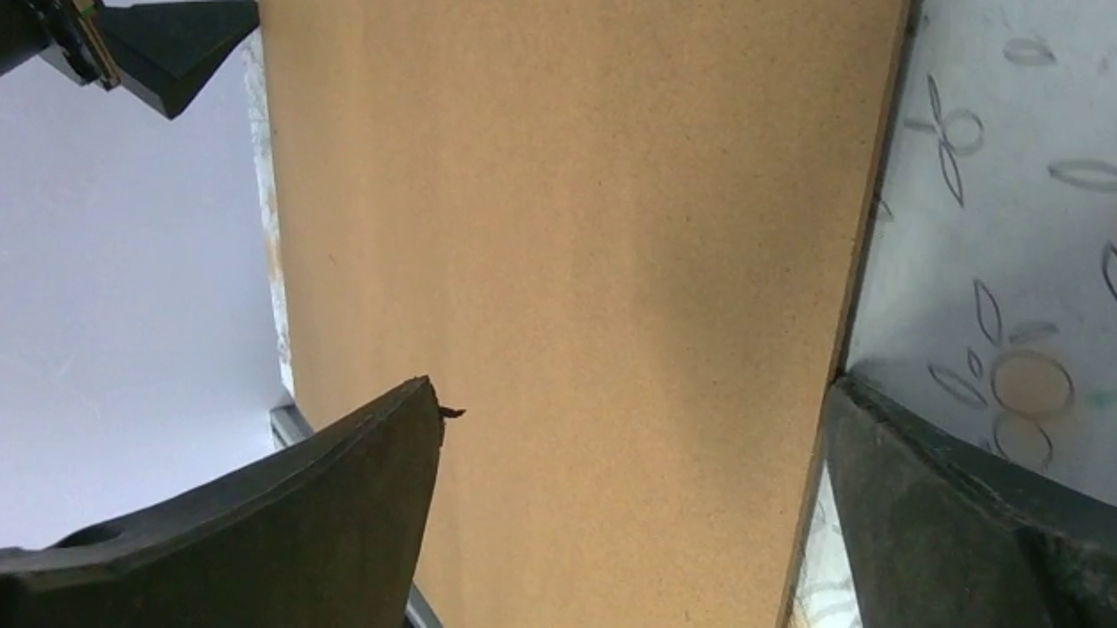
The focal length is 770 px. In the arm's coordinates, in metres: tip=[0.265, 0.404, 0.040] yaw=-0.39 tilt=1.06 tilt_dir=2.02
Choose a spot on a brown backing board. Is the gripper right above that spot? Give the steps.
Brown backing board: at (580, 107)
Going straight down, the gripper lands at: (742, 365)
Gap right in the image ≈ -0.060 m
Gap up in the image ≈ 0.054 m
Image right, in the arm's axes = (cos(yaw), sin(yaw)) = (cos(-0.39), sin(-0.39)) = (0.925, -0.380)
Image up, in the arm's axes = (-sin(yaw), cos(yaw)) = (0.380, 0.925)
Move = gap right × image right + gap up × image up = -0.060 × (0.925, -0.380) + 0.054 × (0.380, 0.925) = (-0.035, 0.073) m
Target = tip + move = (0.265, 0.404) + (-0.035, 0.073) = (0.230, 0.477) m
Length of the move = √((-0.035)² + 0.073²) = 0.081 m
Lined up (within 0.02 m)? 0.081 ≥ 0.02, so no
